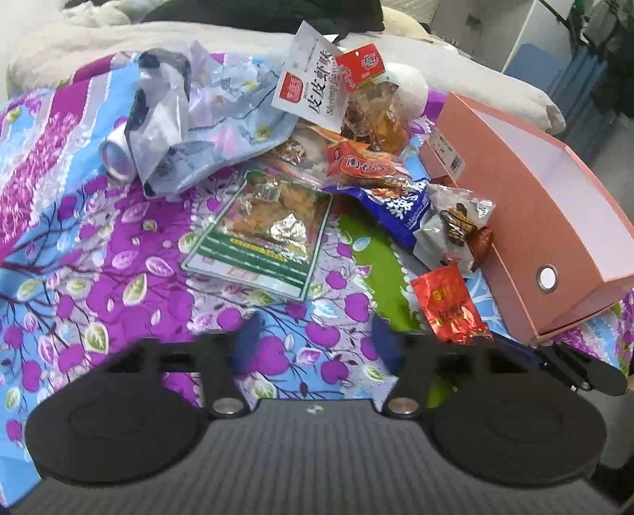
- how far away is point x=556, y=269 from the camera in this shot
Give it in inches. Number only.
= 8
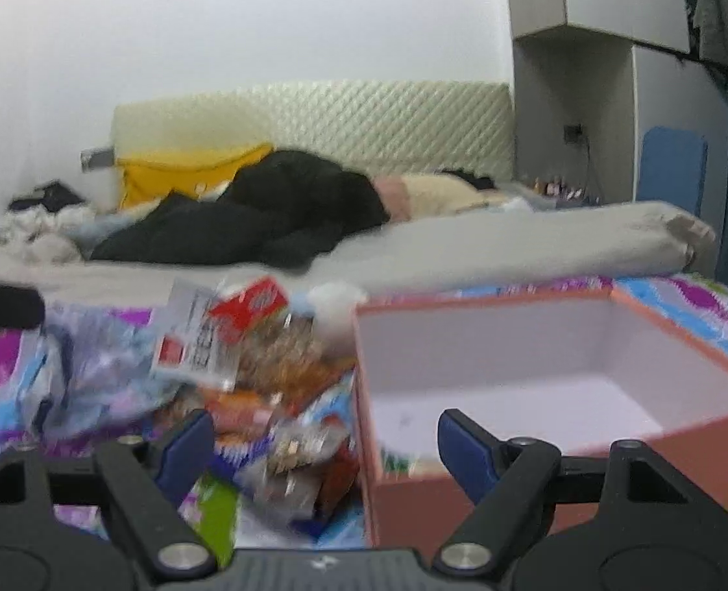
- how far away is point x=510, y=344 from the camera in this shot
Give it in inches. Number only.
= 22
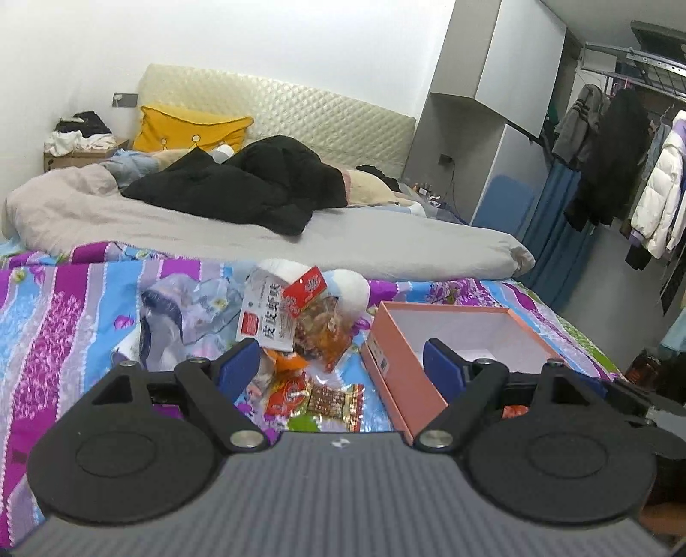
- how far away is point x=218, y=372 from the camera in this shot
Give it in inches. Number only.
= 4
